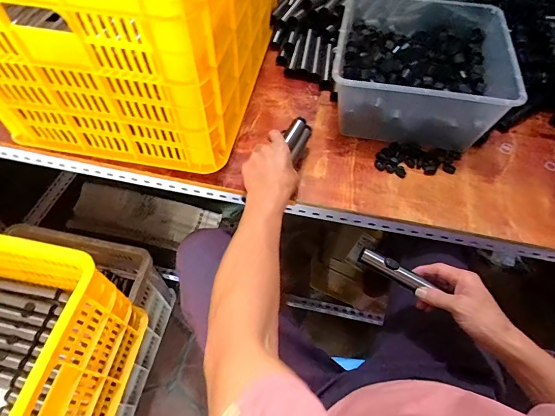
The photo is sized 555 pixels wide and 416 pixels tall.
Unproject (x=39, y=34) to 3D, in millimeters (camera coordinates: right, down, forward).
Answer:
(-302, -221, 443)

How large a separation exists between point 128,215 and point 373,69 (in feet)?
3.237

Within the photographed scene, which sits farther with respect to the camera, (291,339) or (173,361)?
(173,361)

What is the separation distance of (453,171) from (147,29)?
539mm

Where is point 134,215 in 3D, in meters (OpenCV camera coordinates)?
(-0.518, 0.025, 1.271)

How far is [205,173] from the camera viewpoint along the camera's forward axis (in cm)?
61.8

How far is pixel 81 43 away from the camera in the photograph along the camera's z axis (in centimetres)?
44.1

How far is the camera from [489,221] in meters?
0.569

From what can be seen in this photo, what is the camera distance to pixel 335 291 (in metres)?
1.113

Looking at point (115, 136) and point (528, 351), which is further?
point (115, 136)

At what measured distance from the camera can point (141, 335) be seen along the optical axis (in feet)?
2.635

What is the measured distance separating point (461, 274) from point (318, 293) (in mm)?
715

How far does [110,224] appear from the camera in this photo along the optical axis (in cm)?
127.8

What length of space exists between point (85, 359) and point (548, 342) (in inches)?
47.62

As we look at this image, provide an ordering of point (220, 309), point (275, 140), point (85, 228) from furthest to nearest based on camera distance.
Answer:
point (85, 228)
point (275, 140)
point (220, 309)

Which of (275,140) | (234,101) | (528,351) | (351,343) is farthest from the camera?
(351,343)

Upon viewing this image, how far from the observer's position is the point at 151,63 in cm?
45.1

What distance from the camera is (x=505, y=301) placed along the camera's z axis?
3.451 feet

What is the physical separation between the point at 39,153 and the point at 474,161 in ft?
2.659

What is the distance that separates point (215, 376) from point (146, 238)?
104.4cm

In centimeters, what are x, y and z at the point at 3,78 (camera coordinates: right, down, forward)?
(-41.0, -19.4, 52.3)

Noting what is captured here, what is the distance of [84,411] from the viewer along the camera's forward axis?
0.640 m
